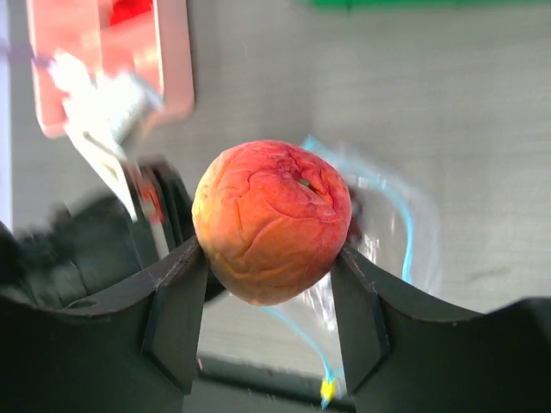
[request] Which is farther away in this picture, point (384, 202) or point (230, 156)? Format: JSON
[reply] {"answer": "point (384, 202)"}
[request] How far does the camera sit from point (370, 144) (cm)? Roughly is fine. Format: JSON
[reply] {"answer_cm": 40}
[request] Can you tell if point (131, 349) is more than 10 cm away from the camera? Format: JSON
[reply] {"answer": false}
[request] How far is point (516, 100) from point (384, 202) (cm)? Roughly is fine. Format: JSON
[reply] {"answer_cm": 17}
